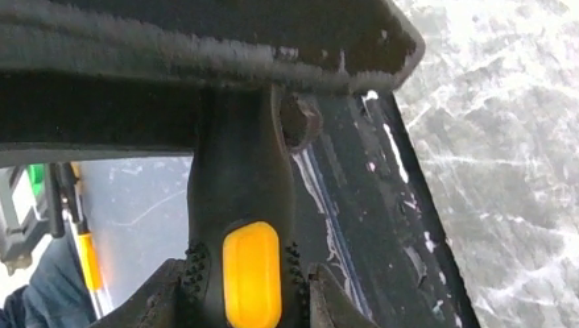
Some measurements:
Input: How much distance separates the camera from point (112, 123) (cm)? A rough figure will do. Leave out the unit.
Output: 12
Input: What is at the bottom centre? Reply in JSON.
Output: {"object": "black tool-like object with a rounded yellow-orange patch"}
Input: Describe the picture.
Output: A close-up shows worn black parts and a dark object with a yellow-orange patch, with a grey marbled surface on the right and blue fabric at the lower left.
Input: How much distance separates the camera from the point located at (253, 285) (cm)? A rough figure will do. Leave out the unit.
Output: 11
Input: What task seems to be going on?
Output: The gripper seems to be holding or handling a black tool-like object.
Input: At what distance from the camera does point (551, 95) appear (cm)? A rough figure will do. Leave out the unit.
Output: 23
